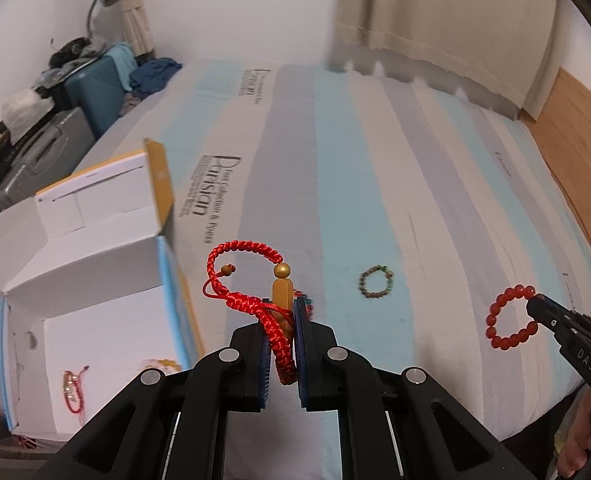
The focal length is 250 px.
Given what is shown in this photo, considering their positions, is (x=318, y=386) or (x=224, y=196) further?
(x=224, y=196)

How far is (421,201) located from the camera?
539 mm

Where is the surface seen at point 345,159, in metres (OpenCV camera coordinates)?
(0.125, -0.201, 0.601)

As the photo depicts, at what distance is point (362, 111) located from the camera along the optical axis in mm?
761

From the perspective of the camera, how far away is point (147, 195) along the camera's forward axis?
45.4cm

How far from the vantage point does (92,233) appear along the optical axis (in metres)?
0.409

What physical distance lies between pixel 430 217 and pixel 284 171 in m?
0.343

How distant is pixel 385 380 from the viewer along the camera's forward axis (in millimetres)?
68

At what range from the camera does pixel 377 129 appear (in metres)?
0.707

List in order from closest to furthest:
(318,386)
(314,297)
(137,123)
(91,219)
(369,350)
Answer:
(318,386) → (369,350) → (314,297) → (91,219) → (137,123)

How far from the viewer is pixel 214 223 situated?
45.0 centimetres

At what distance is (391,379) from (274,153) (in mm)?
591

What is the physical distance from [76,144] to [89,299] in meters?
0.664

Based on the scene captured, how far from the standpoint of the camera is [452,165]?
65.3 centimetres

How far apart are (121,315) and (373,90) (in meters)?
1.077

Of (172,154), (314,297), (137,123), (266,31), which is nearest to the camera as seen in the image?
(314,297)

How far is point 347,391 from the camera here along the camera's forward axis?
2.36 inches

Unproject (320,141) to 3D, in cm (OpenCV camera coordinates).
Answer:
(6.8, -26.2, 63.9)

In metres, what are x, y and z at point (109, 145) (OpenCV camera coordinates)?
(-0.591, -0.311, 0.609)

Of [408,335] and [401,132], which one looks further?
[401,132]

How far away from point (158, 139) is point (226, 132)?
0.206 metres

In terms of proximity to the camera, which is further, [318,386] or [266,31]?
[266,31]

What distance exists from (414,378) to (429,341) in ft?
1.178
